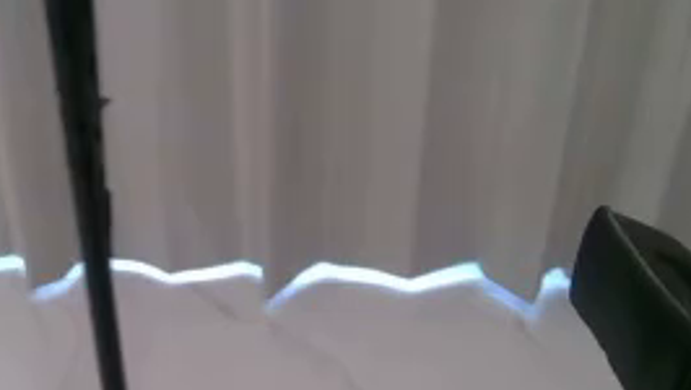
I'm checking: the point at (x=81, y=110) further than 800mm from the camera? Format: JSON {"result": false}
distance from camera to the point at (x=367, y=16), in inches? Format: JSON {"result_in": 51.1}
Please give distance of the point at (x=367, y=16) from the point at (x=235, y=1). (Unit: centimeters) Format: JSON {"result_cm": 19.8}
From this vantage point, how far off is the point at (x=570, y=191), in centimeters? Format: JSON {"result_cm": 142.2}
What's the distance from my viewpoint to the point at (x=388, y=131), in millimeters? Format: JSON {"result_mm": 1375}
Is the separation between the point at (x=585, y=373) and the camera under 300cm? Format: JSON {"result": true}
